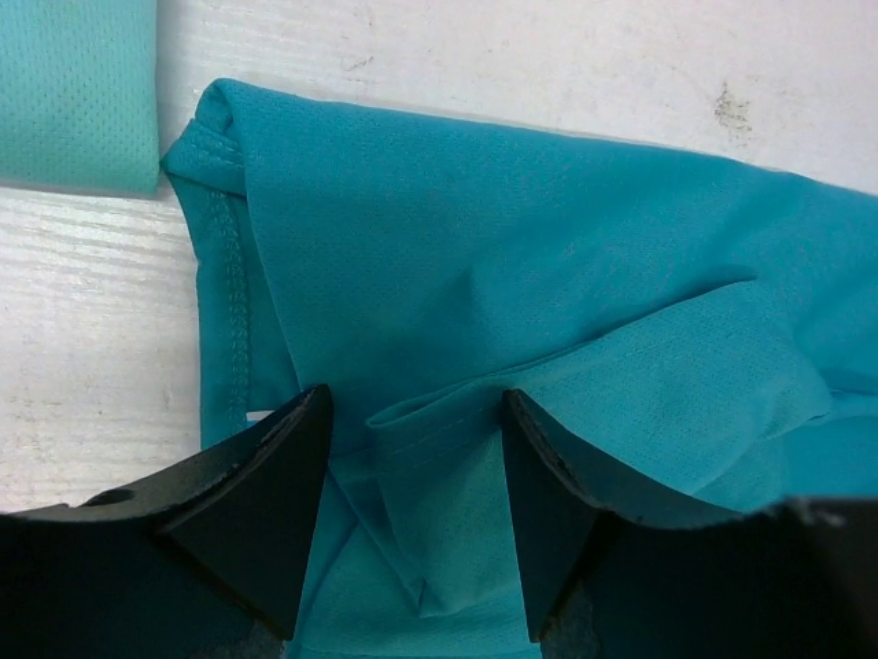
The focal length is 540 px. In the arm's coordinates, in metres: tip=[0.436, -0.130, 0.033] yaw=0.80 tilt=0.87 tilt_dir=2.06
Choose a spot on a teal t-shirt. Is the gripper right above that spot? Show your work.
Teal t-shirt: at (453, 275)
Spot straight below the gripper: (407, 391)
Error right in the image ≈ 0.013 m
Error up in the image ≈ 0.034 m
Image right, in the arm's axes = (cos(yaw), sin(yaw)) = (cos(0.80), sin(0.80)) = (0.697, 0.717)
Image up, in the arm's axes = (-sin(yaw), cos(yaw)) = (-0.717, 0.697)
Move = error right × image right + error up × image up = 0.013 × (0.697, 0.717) + 0.034 × (-0.717, 0.697) = (-0.015, 0.033) m
Goal = tip + move = (0.436, -0.130) + (-0.015, 0.033) = (0.421, -0.097) m
Length of the move = √((-0.015)² + 0.033²) = 0.036 m
Lined up (within 0.02 m)? 0.036 ≥ 0.02, so no
